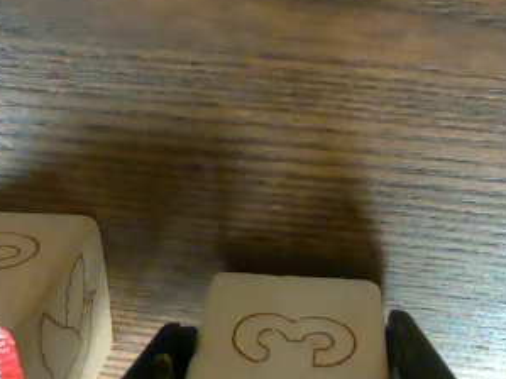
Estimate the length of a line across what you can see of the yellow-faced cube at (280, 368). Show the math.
Physical span ≈ 2.9 cm
Endpoints: (190, 368), (386, 368)
Span in the image = 386 − 190 = 196 px
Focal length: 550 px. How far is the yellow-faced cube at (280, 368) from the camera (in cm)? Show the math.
Depth = focal length × physical span ÷ span in the image = 550 × 2.9 ÷ 196 = 8.1 cm
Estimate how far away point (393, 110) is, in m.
0.087
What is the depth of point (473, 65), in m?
0.083
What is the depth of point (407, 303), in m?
0.101
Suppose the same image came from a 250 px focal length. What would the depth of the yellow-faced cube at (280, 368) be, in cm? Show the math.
Depth = focal length × physical span ÷ span in the image = 250 × 2.9 ÷ 196 = 3.7 cm
